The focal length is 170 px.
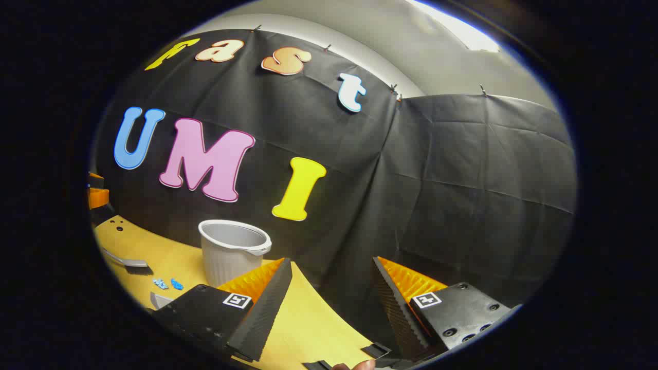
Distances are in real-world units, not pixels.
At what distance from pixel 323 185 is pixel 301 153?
0.170 meters

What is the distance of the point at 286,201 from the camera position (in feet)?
1.998

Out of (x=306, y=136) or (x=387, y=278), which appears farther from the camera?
(x=306, y=136)

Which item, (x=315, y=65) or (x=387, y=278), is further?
(x=315, y=65)

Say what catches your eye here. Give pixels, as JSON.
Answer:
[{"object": "bin", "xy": [234, 252]}, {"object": "dustpan", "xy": [157, 299]}, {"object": "broom", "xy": [126, 263]}]

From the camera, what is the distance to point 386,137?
790 mm

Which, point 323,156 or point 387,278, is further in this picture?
point 323,156

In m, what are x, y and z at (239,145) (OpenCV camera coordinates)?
(-0.312, -0.170, 0.490)

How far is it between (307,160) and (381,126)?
1.471 ft

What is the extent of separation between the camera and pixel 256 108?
485 millimetres

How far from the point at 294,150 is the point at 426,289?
23.73 inches

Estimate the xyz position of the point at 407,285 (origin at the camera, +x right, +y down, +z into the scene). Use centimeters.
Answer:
(5.1, 7.2, 8.1)

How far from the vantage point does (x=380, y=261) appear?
12.1 centimetres

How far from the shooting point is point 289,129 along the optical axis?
0.563 meters

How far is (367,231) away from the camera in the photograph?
72.5 centimetres

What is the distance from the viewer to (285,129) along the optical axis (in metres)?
0.557

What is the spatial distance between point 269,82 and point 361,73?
19.51 inches

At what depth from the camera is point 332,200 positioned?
0.707 meters
